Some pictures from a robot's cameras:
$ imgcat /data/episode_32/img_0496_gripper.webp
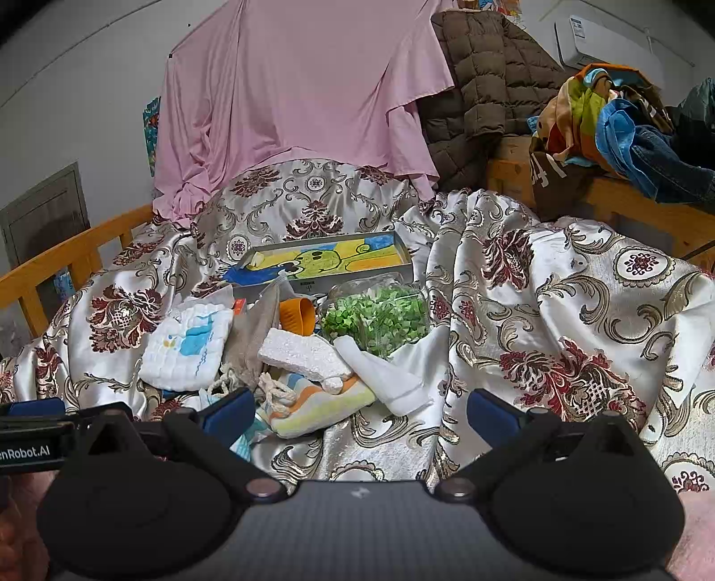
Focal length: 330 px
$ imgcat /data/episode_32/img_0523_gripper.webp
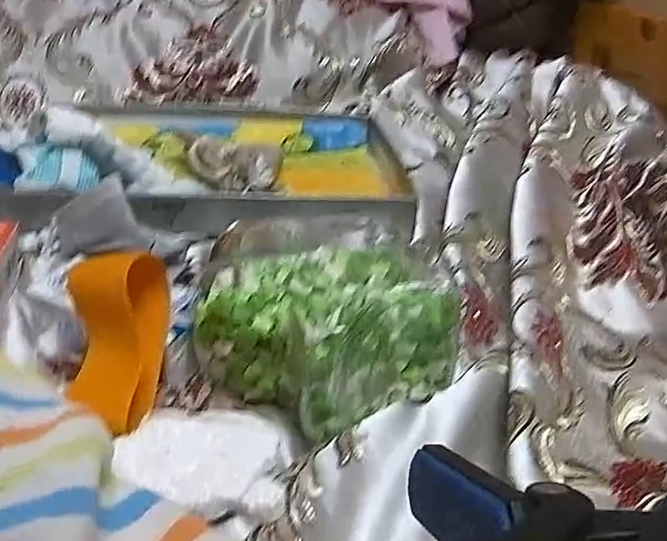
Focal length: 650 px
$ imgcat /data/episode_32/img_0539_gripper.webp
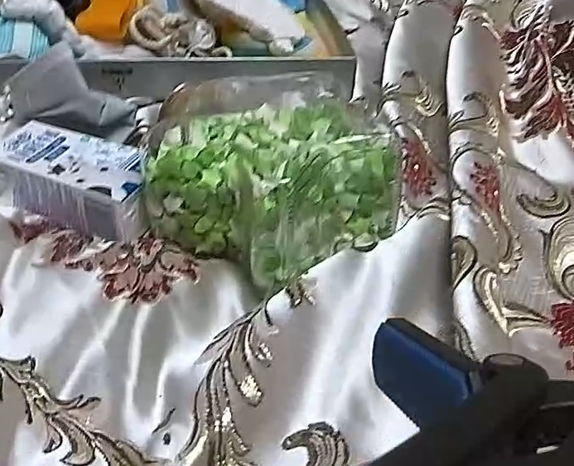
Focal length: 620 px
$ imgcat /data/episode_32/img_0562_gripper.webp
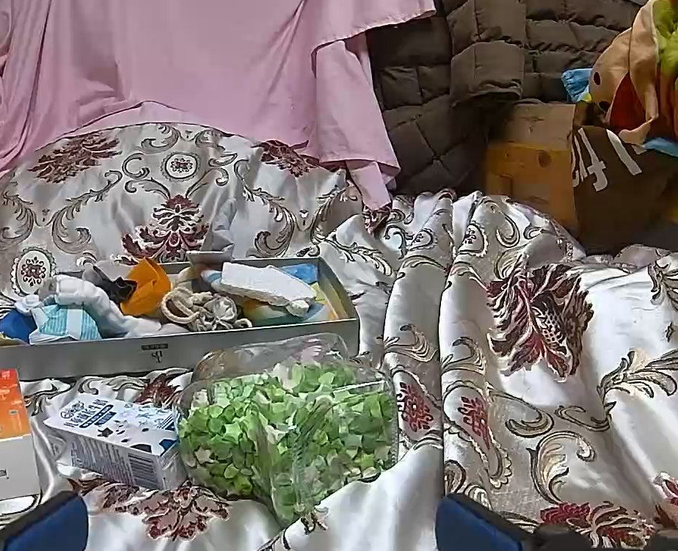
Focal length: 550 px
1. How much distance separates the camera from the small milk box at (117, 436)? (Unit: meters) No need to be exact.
0.34 metres
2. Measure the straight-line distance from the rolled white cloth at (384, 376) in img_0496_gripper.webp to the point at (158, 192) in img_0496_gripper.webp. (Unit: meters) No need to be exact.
1.46 metres
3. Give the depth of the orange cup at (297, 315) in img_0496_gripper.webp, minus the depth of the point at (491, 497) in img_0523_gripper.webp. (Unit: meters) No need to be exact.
0.31 metres
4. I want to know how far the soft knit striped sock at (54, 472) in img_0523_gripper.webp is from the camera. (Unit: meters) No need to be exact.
0.21 metres
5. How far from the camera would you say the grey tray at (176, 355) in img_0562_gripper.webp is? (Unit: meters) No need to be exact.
0.47 metres
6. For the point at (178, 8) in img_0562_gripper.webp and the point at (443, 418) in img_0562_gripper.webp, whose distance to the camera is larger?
the point at (178, 8) in img_0562_gripper.webp
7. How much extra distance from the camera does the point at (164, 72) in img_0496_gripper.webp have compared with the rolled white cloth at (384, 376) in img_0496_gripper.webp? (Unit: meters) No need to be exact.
0.70 metres
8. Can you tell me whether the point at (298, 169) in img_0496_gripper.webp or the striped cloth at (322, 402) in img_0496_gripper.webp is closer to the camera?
the striped cloth at (322, 402) in img_0496_gripper.webp
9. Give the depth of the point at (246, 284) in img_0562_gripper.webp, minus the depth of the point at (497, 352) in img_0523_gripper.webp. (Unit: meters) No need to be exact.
0.19 metres
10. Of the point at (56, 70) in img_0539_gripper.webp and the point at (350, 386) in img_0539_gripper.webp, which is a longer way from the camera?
the point at (56, 70) in img_0539_gripper.webp
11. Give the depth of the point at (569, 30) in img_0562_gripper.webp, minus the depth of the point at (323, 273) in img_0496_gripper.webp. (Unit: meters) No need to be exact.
0.22 metres
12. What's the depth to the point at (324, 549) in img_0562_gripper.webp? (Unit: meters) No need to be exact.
0.26 metres
